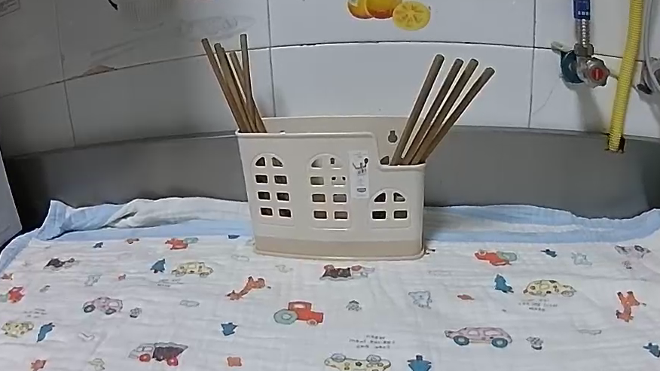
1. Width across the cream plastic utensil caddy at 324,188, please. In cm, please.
About 18.6 cm
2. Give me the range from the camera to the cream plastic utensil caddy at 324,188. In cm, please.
About 46.7 cm
